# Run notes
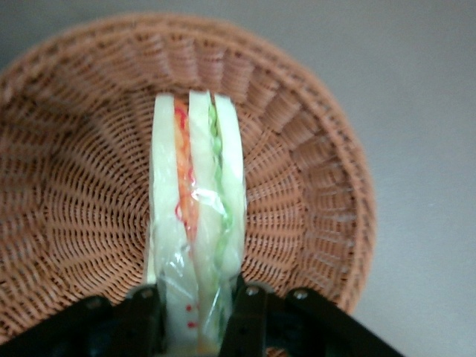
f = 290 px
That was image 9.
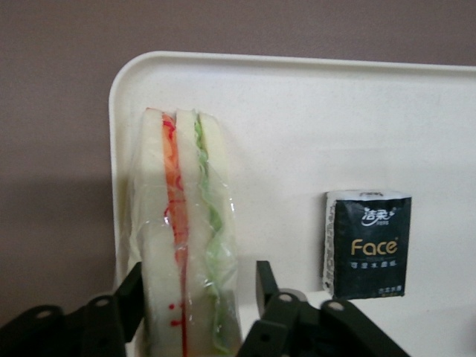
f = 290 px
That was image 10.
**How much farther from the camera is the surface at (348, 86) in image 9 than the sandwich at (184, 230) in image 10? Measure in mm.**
108 mm

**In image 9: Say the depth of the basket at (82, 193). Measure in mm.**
236 mm

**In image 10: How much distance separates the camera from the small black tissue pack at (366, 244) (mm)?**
194 mm

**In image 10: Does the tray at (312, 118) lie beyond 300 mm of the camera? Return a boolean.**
false

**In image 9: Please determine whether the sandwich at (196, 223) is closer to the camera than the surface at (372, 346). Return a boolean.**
false

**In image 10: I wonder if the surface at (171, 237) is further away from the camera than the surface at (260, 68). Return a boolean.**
false

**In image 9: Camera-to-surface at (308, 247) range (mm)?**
249 mm

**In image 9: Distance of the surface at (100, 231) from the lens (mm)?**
241 mm

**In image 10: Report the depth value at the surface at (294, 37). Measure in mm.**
204 mm

